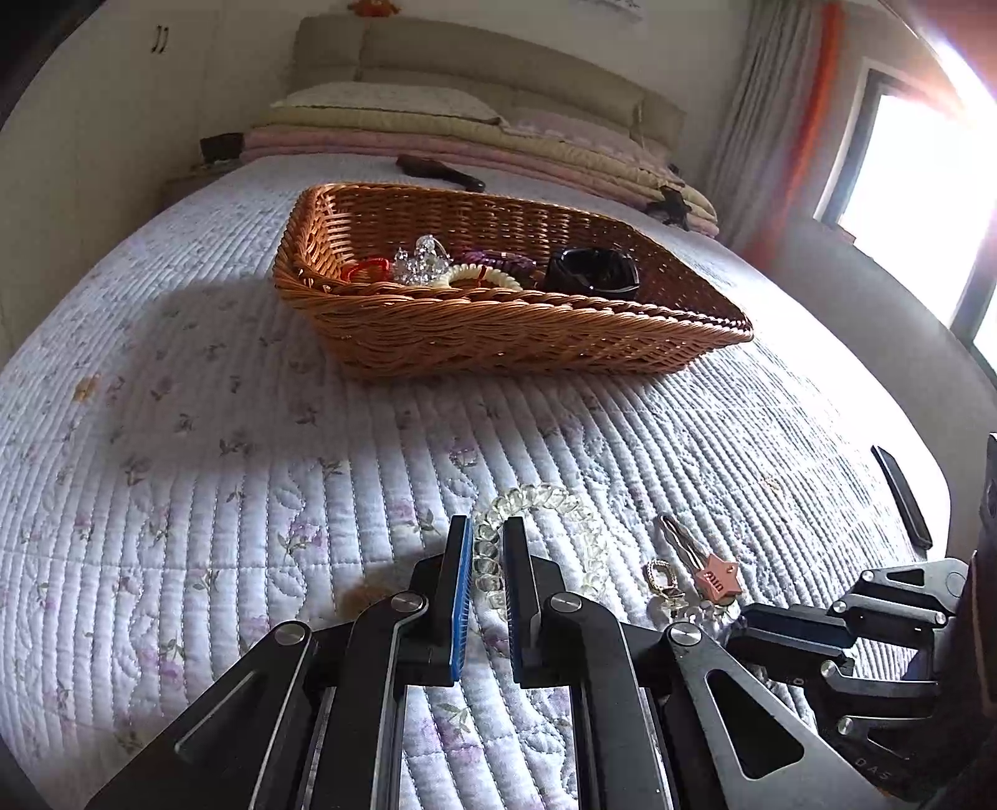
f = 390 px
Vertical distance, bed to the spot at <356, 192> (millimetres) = 60
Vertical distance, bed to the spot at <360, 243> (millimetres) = 23
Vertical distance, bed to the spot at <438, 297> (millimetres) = 60
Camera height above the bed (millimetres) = 121
